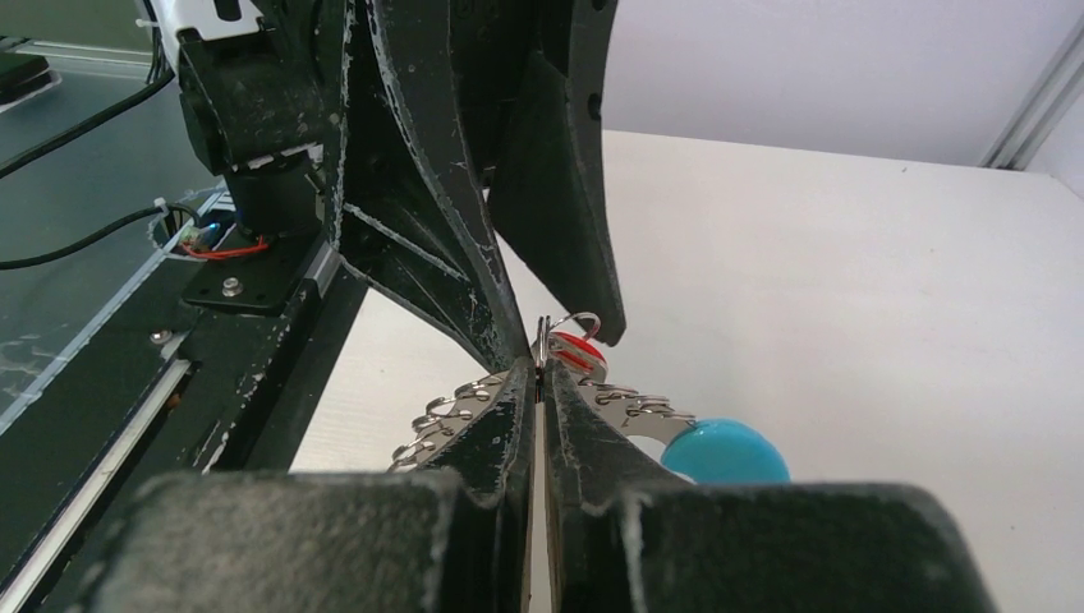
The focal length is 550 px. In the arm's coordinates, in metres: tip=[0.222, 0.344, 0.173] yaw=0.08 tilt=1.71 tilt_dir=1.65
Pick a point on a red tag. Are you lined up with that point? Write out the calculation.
Red tag: at (575, 348)
Spot straight below the gripper: (525, 595)
Gap right in the picture: about 0.012 m
Gap up in the picture: about 0.022 m
Picture right, in the arm's axes = (cos(yaw), sin(yaw)) = (cos(0.08), sin(0.08)) = (0.997, 0.080)
Picture up, in the arm's axes = (-sin(yaw), cos(yaw)) = (-0.080, 0.997)
Move = gap right * picture right + gap up * picture up = 0.012 * (0.997, 0.080) + 0.022 * (-0.080, 0.997) = (0.010, 0.023) m
Target = tip + move = (0.222, 0.344) + (0.010, 0.023) = (0.232, 0.367) m
Length of the move = sqrt(0.010^2 + 0.023^2) = 0.025 m
Lined up (within 0.02 m)? 0.025 >= 0.02, so no
